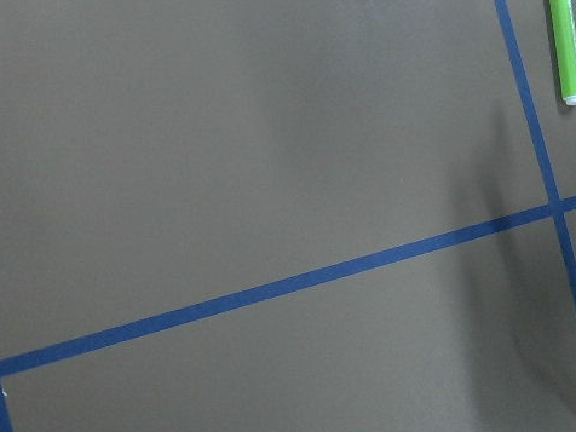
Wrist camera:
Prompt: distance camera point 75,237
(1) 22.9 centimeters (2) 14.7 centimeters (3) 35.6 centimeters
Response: (3)

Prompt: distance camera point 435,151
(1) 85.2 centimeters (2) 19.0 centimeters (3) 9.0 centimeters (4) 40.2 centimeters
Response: (4)

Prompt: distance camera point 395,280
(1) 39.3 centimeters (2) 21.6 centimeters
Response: (1)

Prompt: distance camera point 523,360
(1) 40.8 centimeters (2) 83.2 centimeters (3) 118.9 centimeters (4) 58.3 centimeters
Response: (1)

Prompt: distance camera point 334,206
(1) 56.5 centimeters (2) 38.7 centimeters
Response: (2)

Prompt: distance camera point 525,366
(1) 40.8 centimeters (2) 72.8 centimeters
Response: (1)

